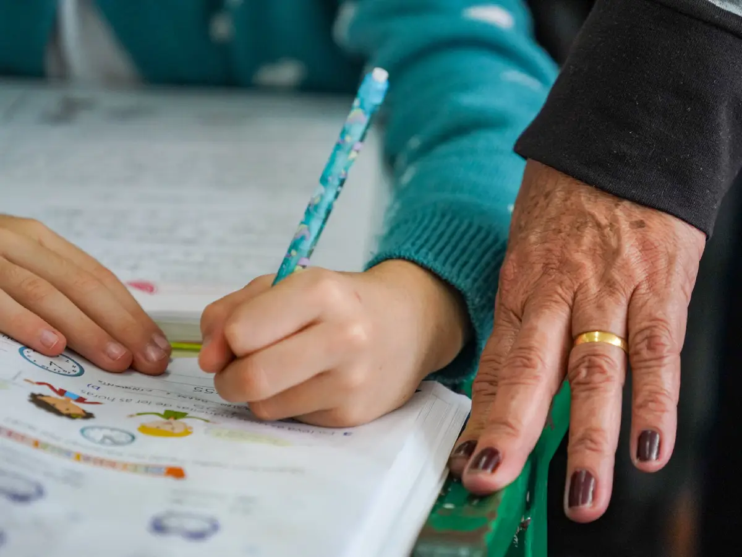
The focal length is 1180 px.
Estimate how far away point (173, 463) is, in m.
0.389
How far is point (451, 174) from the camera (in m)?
0.572
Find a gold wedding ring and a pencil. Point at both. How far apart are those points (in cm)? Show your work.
Gold wedding ring: pixel (601, 339), depth ≈ 43.7 cm
Pencil: pixel (335, 173), depth ≈ 45.6 cm
Difference across the image ≈ 11.8 cm
Depth difference = 45.6 − 43.7 = 1.9 cm
Straight-line distance = √(difference across the image² + depth difference²) = √(11.8² + 1.9²) = 12.0 cm
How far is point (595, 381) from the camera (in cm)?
42.6
